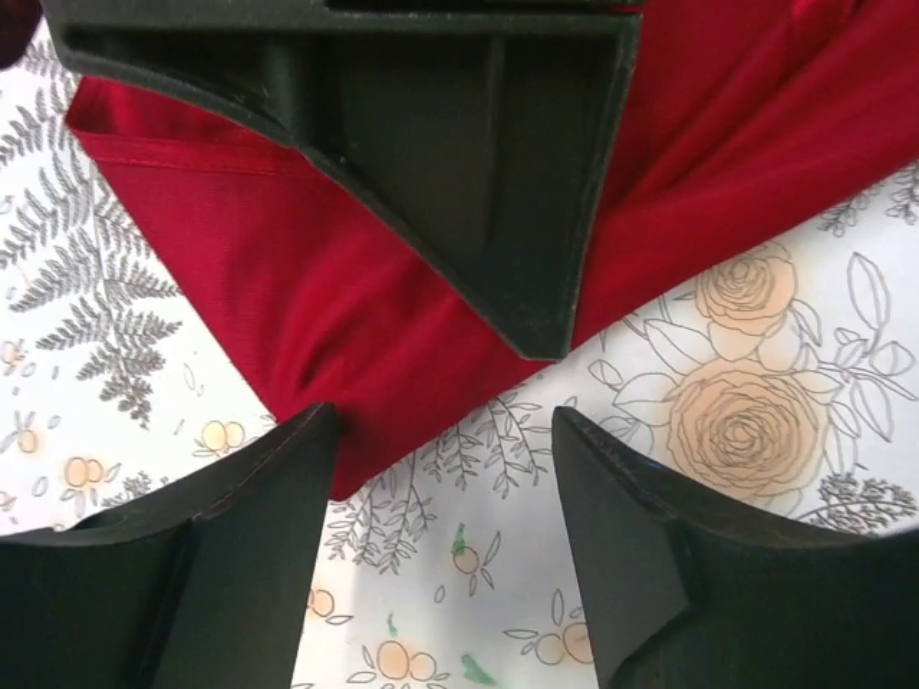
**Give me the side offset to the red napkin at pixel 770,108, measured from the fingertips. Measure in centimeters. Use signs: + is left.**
-8.7

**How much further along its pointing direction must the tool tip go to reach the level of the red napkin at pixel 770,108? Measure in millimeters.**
64

